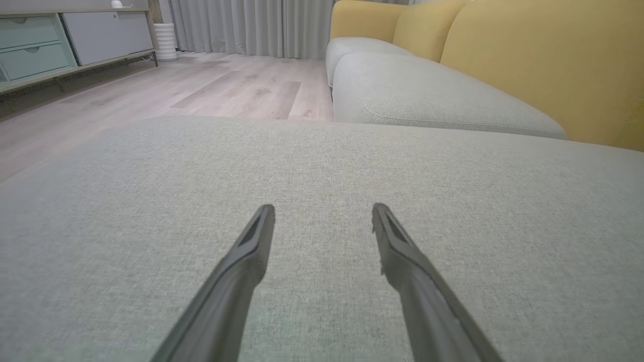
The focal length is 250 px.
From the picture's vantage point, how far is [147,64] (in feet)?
8.121

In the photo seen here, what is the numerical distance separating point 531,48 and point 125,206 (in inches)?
45.12

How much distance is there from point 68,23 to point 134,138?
201.7 cm

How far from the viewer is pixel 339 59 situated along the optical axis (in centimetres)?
146.2

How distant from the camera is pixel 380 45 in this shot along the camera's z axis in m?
1.654

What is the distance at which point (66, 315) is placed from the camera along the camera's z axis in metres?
0.134

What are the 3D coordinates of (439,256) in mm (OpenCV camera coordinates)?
(85, 46, 176)

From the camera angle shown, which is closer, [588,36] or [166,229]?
[166,229]

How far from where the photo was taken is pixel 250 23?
10.024 feet

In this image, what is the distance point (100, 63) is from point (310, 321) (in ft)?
8.197

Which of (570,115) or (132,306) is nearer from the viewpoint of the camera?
(132,306)

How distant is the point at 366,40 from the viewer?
1911 mm

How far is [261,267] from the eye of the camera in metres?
0.084

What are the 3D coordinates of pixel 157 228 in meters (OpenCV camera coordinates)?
(-0.126, 0.027, 0.186)

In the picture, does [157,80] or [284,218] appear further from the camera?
[157,80]

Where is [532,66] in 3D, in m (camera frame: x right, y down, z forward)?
(0.686, -0.412, 0.771)

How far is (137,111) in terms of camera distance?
137.9 centimetres

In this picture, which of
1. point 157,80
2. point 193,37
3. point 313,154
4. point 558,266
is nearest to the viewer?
point 558,266

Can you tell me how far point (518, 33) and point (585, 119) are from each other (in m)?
0.453

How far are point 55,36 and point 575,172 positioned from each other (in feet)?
7.909

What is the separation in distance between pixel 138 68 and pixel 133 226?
2921 mm

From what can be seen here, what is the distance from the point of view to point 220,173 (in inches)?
9.70

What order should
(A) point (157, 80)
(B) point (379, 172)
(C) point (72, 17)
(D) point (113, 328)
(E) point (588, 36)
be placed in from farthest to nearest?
(A) point (157, 80), (C) point (72, 17), (E) point (588, 36), (B) point (379, 172), (D) point (113, 328)
